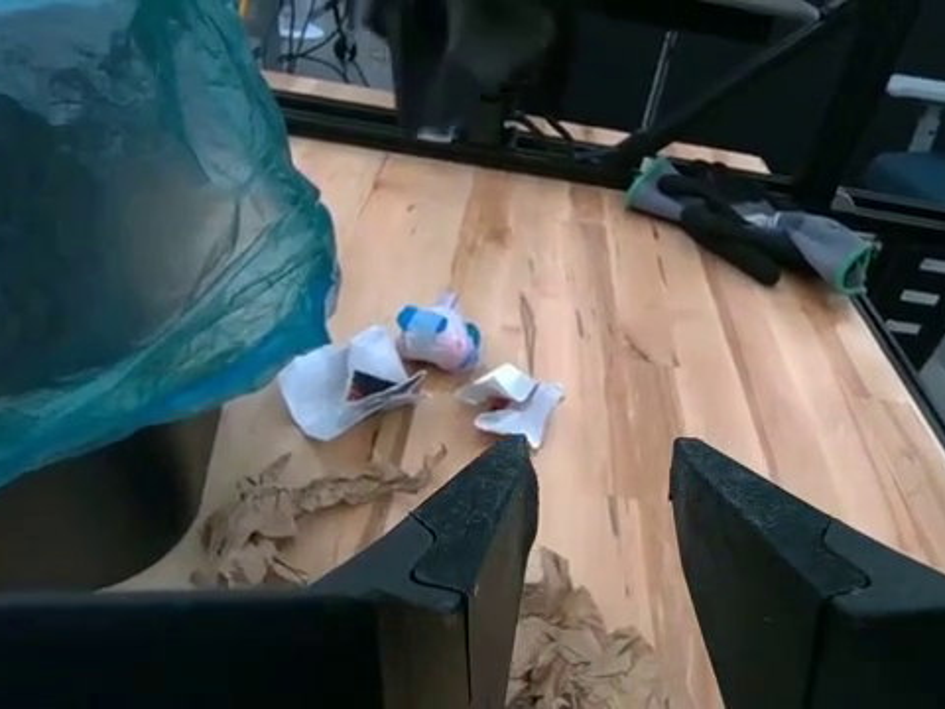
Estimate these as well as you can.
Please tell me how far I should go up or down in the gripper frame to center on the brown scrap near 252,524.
down by 3.6 inches
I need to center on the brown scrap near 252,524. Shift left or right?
left
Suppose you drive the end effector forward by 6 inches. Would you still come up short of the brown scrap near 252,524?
no
